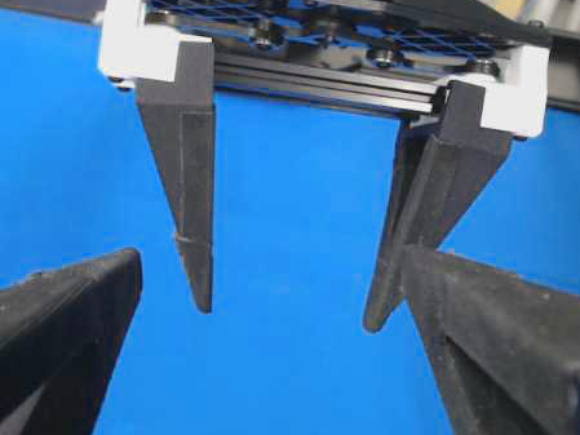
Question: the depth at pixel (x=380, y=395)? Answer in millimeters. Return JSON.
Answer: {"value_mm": 518}

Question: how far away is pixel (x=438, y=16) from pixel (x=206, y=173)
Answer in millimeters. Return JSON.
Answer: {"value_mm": 78}

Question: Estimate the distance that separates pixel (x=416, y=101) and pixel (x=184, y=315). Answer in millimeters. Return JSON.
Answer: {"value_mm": 314}

